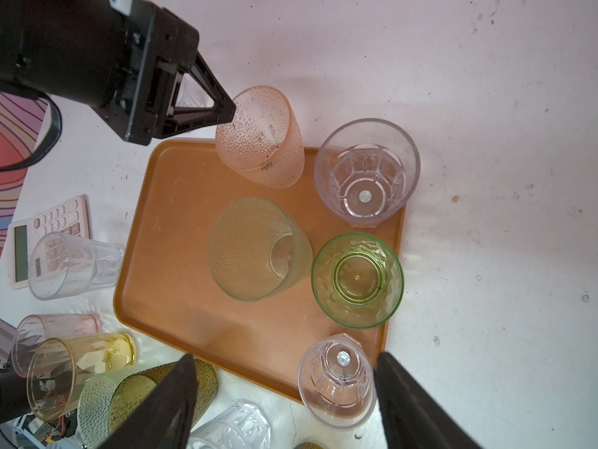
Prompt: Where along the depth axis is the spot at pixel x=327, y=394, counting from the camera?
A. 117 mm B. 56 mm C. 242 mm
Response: C

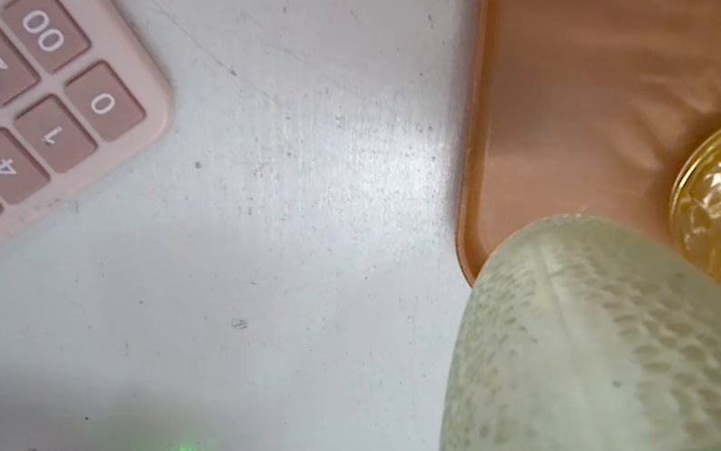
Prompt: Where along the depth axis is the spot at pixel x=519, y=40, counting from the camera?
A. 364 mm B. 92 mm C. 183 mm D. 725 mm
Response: C

